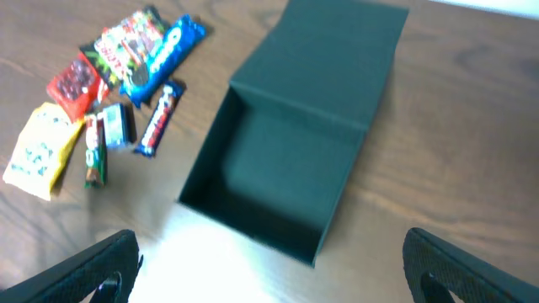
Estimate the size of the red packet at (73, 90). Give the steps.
Actual size ≈ 9.3 cm
Endpoints: (59, 104), (95, 71)
Size in pixels = √((95 - 59)² + (104 - 71)²) = 49 px
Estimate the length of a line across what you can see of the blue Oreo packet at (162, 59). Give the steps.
Actual size ≈ 17.3 cm
Endpoints: (129, 97), (195, 23)
Size in pixels = √((195 - 129)² + (97 - 23)²) = 99 px
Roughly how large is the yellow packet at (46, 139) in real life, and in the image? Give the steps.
Actual size ≈ 16.4 cm
Endpoints: (24, 190), (61, 107)
Size in pixels = √((61 - 24)² + (190 - 107)²) = 91 px
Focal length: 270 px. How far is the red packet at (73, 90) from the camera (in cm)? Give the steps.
Depth = focal length · actual size / size in pixels = 270 · 9.3 / 49 = 51.2 cm
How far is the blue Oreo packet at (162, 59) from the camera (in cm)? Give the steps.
Depth = focal length · actual size / size in pixels = 270 · 17.3 / 99 = 47.2 cm
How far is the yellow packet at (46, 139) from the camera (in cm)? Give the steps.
Depth = focal length · actual size / size in pixels = 270 · 16.4 / 91 = 48.7 cm
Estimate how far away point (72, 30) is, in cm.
57.6
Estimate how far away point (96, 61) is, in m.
0.499
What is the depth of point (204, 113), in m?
0.474
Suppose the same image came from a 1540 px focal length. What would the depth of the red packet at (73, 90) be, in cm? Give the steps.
Depth = focal length · actual size / size in pixels = 1540 · 9.3 / 49 = 292.3 cm
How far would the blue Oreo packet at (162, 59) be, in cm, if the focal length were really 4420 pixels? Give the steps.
Depth = focal length · actual size / size in pixels = 4420 · 17.3 / 99 = 772.4 cm
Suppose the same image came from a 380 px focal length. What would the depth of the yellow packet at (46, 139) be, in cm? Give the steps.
Depth = focal length · actual size / size in pixels = 380 · 16.4 / 91 = 68.5 cm
